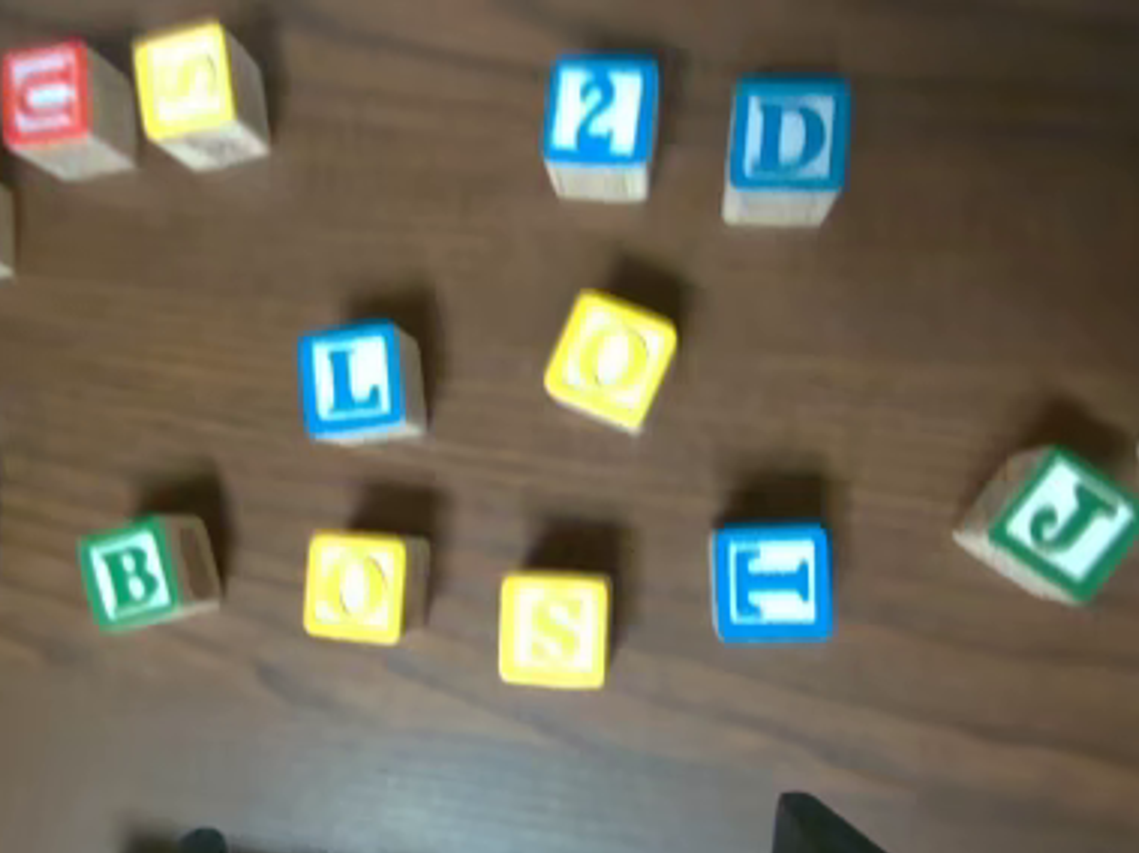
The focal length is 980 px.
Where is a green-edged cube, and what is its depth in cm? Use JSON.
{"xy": [1056, 524], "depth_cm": 25.1}
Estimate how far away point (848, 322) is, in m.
0.289
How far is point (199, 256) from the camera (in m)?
0.329
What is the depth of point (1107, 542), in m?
0.248
